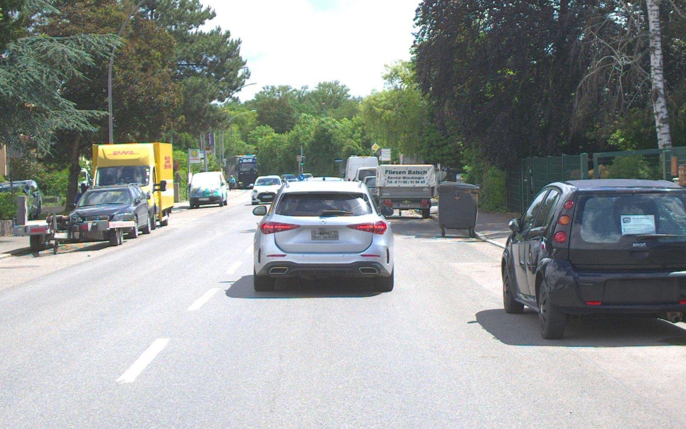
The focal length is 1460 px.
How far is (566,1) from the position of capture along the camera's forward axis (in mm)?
44418

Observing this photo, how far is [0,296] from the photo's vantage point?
19.6 metres

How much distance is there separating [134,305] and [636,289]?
6.66m

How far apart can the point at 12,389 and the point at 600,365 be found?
4597 mm

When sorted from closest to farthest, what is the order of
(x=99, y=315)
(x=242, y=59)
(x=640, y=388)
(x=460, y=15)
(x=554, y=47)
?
(x=640, y=388) < (x=99, y=315) < (x=554, y=47) < (x=460, y=15) < (x=242, y=59)

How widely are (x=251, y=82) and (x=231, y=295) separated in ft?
182

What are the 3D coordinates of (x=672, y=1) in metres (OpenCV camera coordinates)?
(7.82, -5.04, 34.66)

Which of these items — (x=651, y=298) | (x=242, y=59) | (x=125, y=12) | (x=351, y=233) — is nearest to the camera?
(x=651, y=298)

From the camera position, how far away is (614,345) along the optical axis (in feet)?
42.8

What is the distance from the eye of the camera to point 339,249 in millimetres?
17665

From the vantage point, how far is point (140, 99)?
64.6 m

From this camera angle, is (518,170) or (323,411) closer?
(323,411)

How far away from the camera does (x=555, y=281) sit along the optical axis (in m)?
13.8

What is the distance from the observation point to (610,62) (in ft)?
135

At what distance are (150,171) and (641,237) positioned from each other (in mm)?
35186

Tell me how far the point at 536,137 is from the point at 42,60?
46.3 feet

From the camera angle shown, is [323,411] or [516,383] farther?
[516,383]

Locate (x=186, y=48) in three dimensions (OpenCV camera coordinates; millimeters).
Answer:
(-7321, -7701, 68207)

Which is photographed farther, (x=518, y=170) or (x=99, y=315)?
(x=518, y=170)

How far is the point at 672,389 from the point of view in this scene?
34.3 ft

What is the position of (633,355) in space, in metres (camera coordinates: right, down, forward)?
(2.46, 1.18, 12.38)

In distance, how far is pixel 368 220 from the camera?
17702 mm

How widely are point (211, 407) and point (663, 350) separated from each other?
4823 mm
